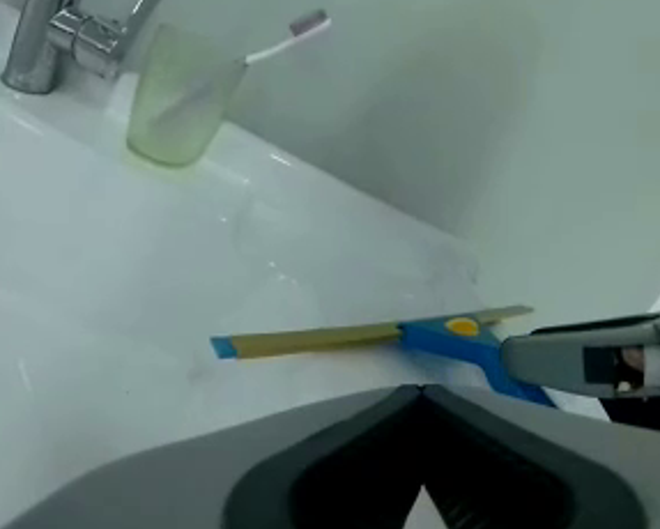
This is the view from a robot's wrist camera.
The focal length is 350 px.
**Question:** Distance of point (608, 263) from camera < 100 centimetres? Answer yes or no.
**Answer:** yes

**Question:** Need depth of point (550, 21) from the camera.
**Answer:** approx. 38.0 centimetres

**Question:** Point (109, 97) is how far from the camera?
**Answer:** approx. 28.7 centimetres

